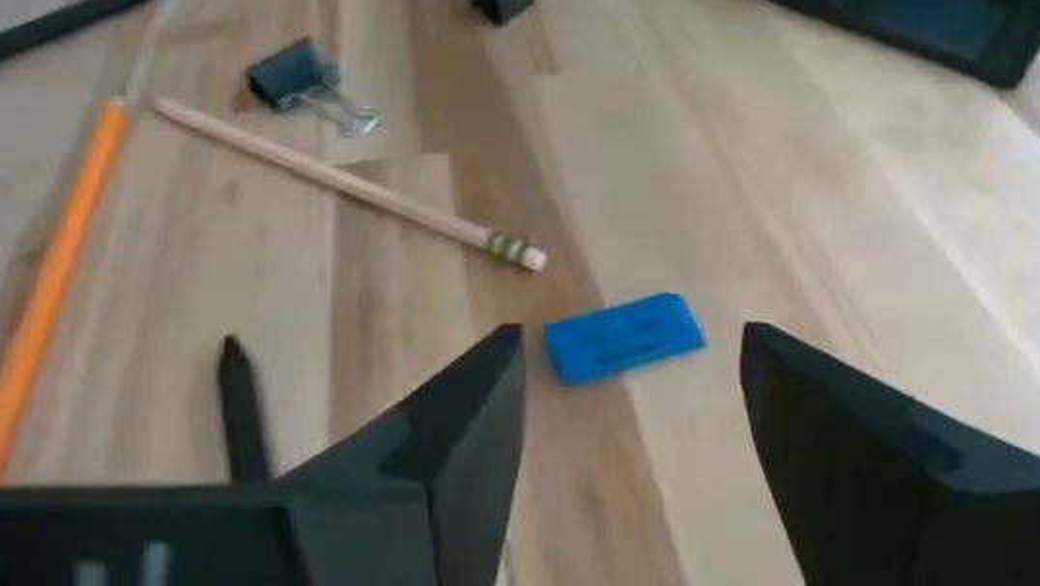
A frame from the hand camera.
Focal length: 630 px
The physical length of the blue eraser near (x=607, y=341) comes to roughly 5cm.
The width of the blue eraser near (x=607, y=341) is 2cm.
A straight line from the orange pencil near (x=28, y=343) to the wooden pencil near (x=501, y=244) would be 14cm long.
